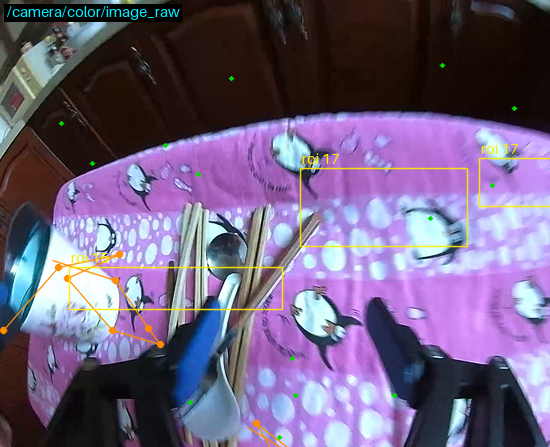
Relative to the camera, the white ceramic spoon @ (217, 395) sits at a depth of 152 mm.
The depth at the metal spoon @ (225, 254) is 217 mm.
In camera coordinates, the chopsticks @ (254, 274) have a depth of 201 mm.
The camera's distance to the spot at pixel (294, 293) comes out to 188 mm.
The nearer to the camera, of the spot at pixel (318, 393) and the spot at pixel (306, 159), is the spot at pixel (318, 393).
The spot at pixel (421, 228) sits 176 mm from the camera.
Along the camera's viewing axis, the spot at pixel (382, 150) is 191 mm out.
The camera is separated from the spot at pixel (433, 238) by 171 mm.
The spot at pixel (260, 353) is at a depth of 168 mm.
